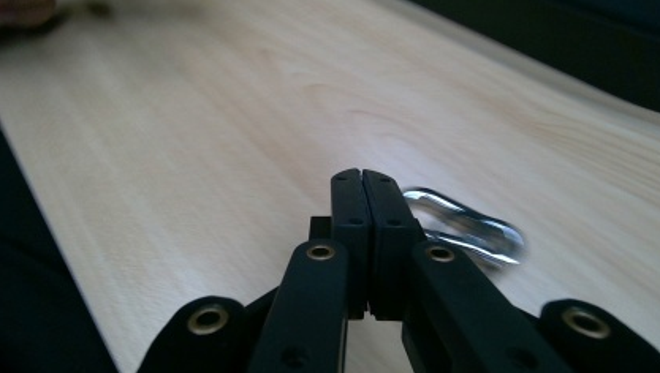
Who's farther from the camera here, the point at column 356, row 242 or the point at column 290, row 245?
The point at column 290, row 245.
Who's farther from the camera here, the clip @ column 472, row 225 or the point at column 235, row 48?
The point at column 235, row 48.
Who's farther from the camera here, the point at column 573, row 18 or the point at column 388, row 41?
The point at column 388, row 41.
How far does the clip @ column 472, row 225 sit from the point at column 159, row 119 (inches)?
6.4 inches.
How far apart are the point at column 223, row 141 and the point at column 235, row 48 in real space, point to point (inches)?
2.9 inches.
Could you estimate how far the point at column 223, row 141 is from the camera (inches)?
6.6 inches.
What distance separates the point at column 159, row 119 from the camera (inches)?
7.1 inches.
